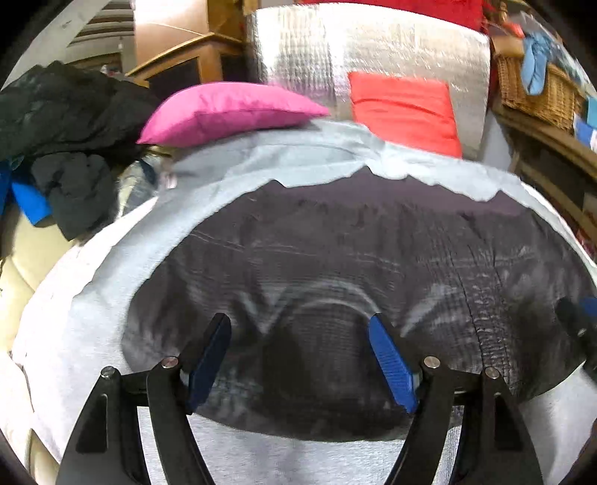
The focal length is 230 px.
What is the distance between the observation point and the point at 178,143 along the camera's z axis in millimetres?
392

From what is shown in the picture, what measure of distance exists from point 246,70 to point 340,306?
40.52 inches

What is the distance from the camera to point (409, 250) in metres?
0.18

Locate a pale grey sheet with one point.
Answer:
(93, 328)

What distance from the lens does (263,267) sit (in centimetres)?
18.3

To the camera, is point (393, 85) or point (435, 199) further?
point (393, 85)

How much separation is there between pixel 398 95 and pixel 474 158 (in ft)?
1.57

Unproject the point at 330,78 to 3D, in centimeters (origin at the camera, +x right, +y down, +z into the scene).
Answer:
(14.4, -71.4, 70.8)

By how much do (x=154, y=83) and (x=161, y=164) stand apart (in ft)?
1.81

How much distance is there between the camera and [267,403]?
0.11 metres

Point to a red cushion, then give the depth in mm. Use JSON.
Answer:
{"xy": [403, 108], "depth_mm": 606}

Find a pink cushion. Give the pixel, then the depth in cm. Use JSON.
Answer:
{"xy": [224, 112], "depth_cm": 37.7}

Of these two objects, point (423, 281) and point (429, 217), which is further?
point (429, 217)

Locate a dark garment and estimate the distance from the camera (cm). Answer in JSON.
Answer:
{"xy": [354, 268], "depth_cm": 17.2}

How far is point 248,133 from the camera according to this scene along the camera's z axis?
463 millimetres

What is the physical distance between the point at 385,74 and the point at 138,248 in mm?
989

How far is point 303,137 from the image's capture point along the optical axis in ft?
1.52

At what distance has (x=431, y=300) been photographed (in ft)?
0.46

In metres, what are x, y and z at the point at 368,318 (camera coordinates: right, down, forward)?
(0.048, 0.040, 0.139)

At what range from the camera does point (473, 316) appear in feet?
0.40

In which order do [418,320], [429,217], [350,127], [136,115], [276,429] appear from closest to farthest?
[276,429], [418,320], [429,217], [136,115], [350,127]
